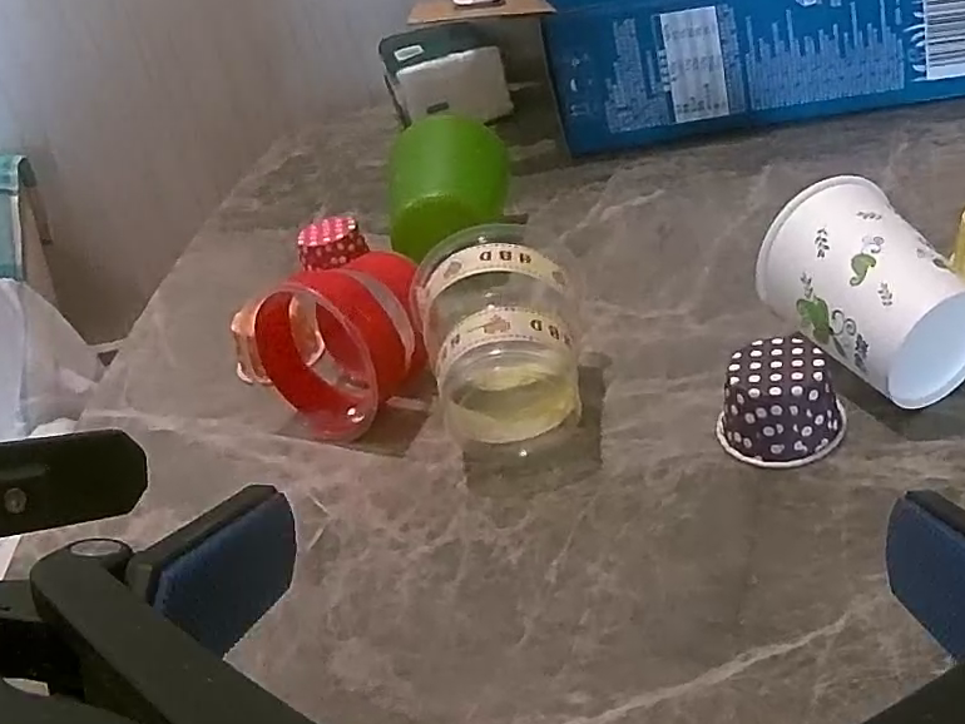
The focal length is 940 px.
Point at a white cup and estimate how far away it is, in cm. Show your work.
Position in the image: (844, 267)
Endpoints: (826, 350), (923, 237)
Size in the image = √((923 − 826)² + (350 − 237)²) = 149 px
Real size ≈ 5.6 cm
Depth = focal length × real size ÷ size in the image = 940 × 5.6 ÷ 149 = 35.3 cm
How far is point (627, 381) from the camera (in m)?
0.391
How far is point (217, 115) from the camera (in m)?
0.839
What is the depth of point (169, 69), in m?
0.814
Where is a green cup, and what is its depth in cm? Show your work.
Position in the image: (448, 165)
Endpoints: (390, 187), (508, 187)
Size in the image = 508 − 390 = 118 px
Real size ≈ 6.3 cm
Depth = focal length × real size ÷ size in the image = 940 × 6.3 ÷ 118 = 50.2 cm
